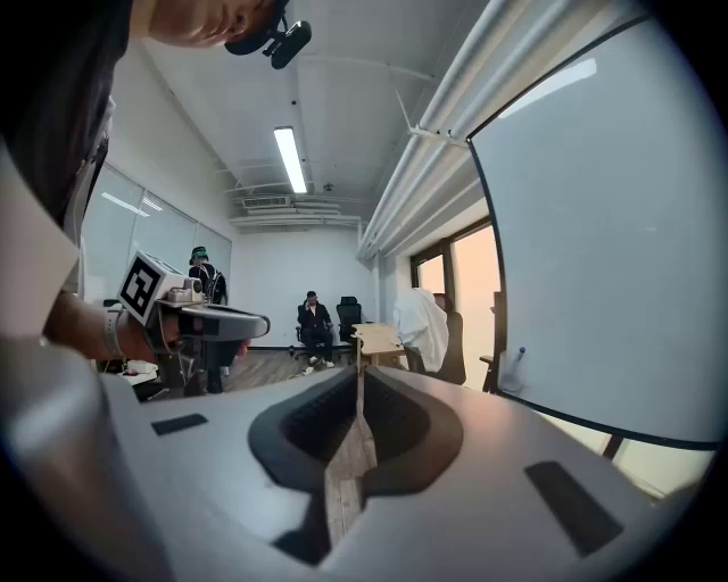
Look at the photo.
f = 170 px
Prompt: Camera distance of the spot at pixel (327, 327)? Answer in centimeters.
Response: Estimated at 296.8 centimeters.

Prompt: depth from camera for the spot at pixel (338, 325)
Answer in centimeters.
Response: Around 331.6 centimeters.

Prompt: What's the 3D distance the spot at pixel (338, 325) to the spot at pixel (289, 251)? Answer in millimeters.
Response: Estimated: 1937 millimeters.

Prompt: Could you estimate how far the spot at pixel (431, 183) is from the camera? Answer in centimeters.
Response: Maybe 118.3 centimeters.

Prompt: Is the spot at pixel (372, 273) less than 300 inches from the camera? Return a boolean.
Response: true

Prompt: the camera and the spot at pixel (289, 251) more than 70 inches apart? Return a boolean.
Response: true

